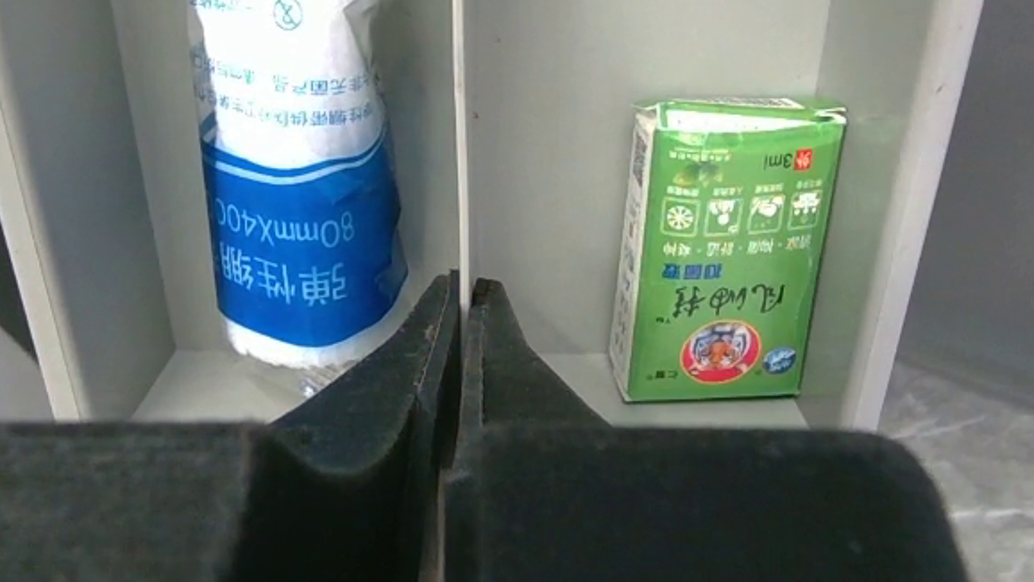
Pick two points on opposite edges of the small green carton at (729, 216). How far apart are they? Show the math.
Actual size ≈ 5.8 cm
Edges: (708, 398), (743, 99)
Size in pixels = √((743 - 708)² + (398 - 99)²) = 301 px
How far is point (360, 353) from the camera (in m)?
0.136
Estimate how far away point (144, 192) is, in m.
0.148
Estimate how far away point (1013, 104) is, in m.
0.357
